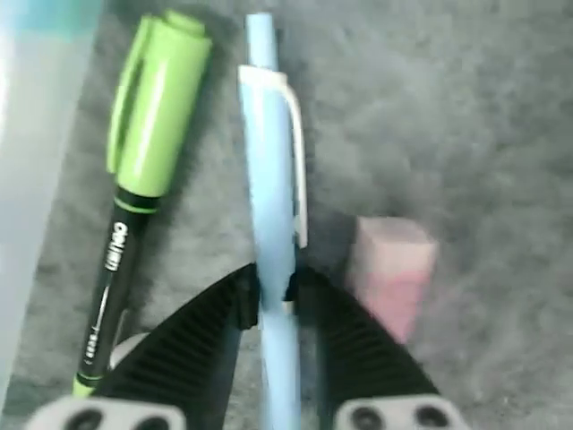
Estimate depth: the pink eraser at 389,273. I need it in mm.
106 millimeters
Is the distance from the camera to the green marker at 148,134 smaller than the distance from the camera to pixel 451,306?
yes
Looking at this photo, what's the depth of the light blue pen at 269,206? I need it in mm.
109 millimeters
